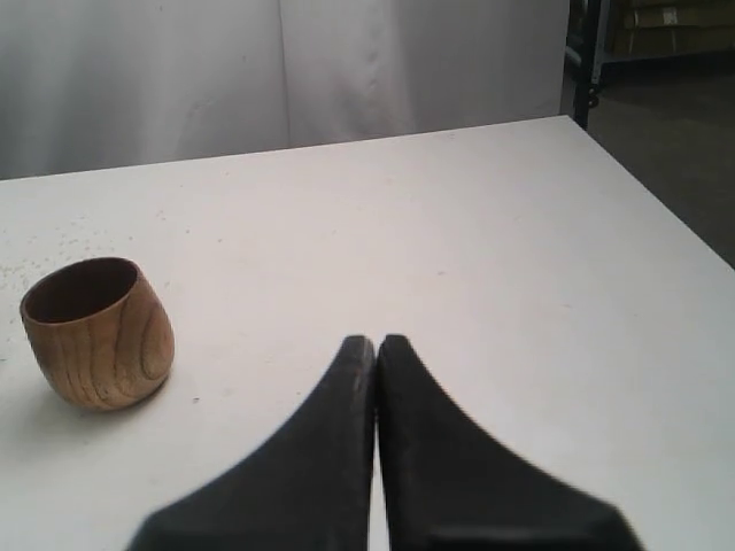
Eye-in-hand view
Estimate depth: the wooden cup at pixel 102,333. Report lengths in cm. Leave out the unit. 33.1
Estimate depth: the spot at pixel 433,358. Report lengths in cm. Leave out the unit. 37.5
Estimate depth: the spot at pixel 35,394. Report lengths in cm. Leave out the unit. 37.7
